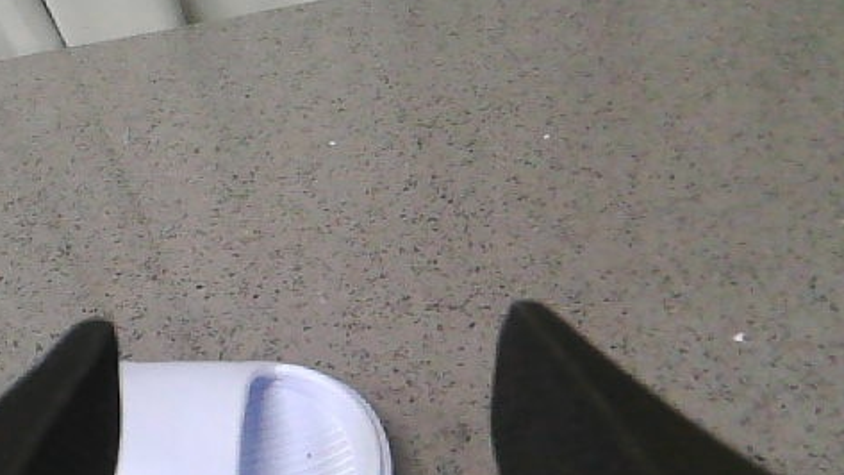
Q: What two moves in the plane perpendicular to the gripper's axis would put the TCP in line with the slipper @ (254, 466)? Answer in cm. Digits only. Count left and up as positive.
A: (1.8, -14.6)
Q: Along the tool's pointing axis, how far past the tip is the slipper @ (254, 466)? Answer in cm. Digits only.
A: 15.0
